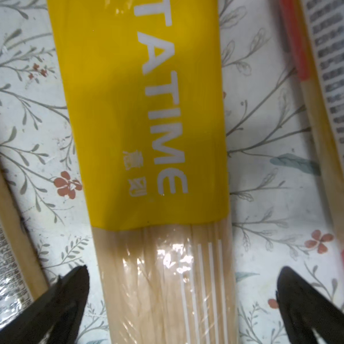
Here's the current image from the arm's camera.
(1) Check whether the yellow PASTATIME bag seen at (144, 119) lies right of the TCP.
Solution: no
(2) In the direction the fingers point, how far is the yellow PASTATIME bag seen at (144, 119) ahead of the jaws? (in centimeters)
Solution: 2.6
